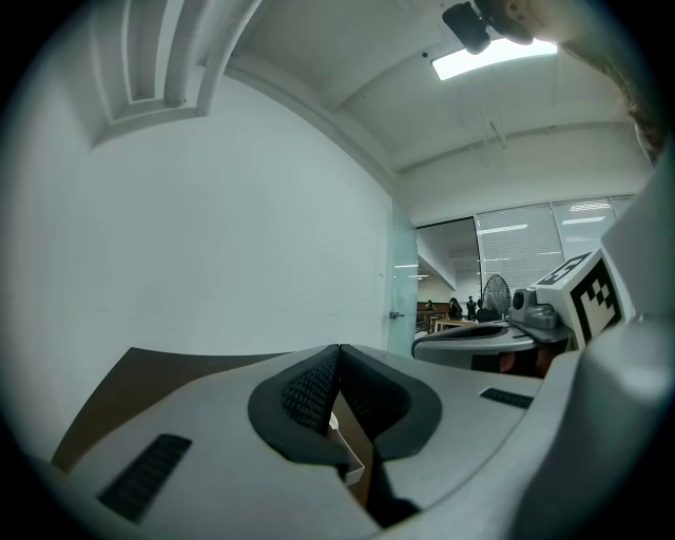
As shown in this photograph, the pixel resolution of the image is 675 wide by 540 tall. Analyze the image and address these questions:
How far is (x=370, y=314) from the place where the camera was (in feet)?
5.422

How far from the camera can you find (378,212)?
2.007m

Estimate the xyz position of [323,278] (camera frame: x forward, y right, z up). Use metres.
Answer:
(1.229, -0.120, -0.075)

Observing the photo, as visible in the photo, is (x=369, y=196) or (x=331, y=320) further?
(x=369, y=196)

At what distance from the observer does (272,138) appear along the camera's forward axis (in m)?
0.971

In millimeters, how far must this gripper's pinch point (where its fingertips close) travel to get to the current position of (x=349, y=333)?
1385

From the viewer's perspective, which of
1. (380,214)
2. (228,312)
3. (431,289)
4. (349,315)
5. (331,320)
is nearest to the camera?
(228,312)

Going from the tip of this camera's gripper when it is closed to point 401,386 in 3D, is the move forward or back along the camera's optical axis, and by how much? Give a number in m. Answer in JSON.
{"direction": "back", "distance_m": 0.058}

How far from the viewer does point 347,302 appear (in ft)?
4.614

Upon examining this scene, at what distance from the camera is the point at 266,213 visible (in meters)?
0.931

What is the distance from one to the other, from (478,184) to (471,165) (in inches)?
18.25

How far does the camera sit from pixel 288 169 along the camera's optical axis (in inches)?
41.93

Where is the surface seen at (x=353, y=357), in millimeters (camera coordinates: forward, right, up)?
(88, 9, -52)

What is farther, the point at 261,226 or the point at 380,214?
the point at 380,214

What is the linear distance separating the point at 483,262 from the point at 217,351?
128.12 inches

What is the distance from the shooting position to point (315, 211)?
4.055 feet

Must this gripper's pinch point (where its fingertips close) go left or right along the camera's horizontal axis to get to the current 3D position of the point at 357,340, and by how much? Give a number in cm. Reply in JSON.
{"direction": "right", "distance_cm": 16.9}

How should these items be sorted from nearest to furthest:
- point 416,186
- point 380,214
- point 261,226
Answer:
point 261,226 → point 380,214 → point 416,186

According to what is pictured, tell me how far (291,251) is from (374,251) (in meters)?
1.086

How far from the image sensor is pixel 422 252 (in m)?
3.305

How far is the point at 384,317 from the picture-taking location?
1863 mm

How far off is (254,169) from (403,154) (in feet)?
10.479

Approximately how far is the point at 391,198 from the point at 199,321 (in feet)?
8.966

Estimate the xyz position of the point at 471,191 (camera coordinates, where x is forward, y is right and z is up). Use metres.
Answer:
(2.205, 2.403, 1.409)

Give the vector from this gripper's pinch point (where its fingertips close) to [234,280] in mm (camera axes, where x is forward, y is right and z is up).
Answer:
(656, -566, -4)

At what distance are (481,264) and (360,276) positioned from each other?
209.5 centimetres

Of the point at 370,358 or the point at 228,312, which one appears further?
the point at 228,312
